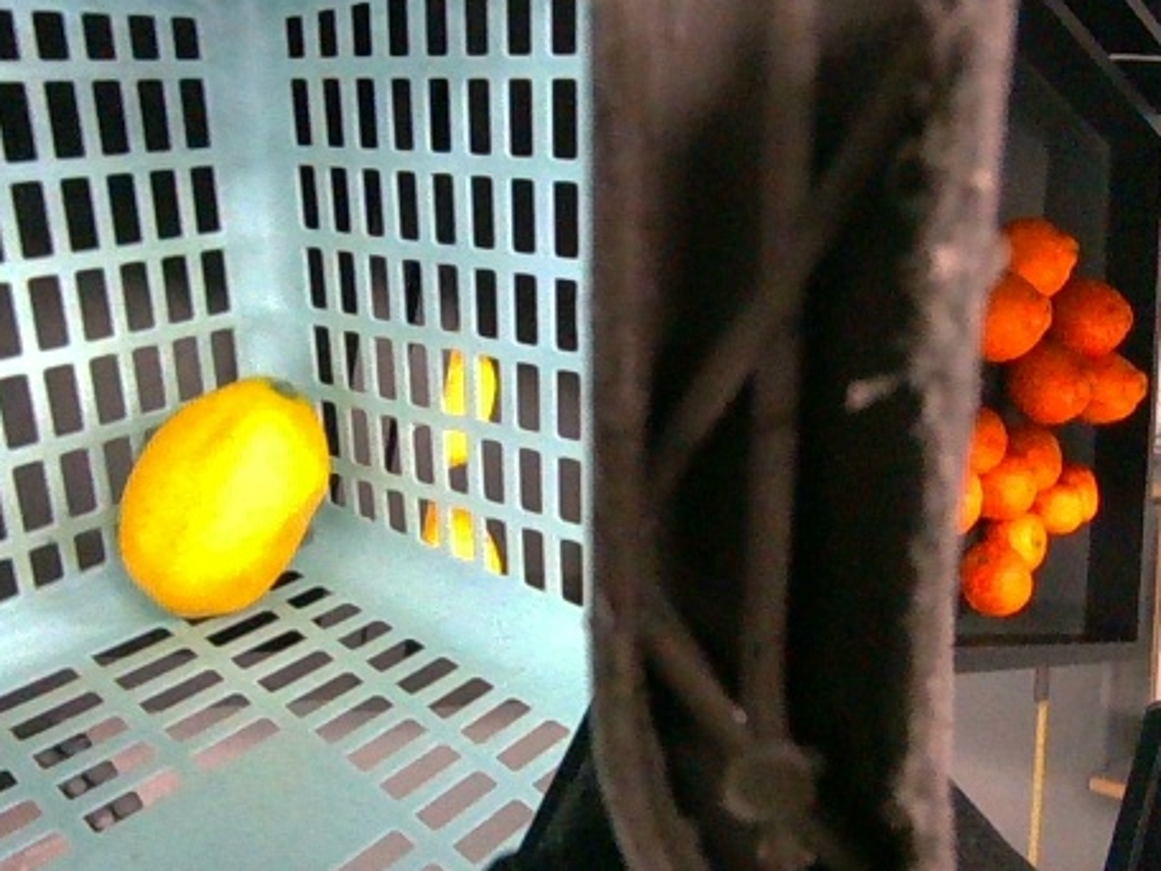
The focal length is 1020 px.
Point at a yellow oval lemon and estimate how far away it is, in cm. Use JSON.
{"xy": [225, 497], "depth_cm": 30.5}
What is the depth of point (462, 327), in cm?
30.5
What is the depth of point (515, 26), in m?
0.26
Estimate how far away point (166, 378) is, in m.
0.32
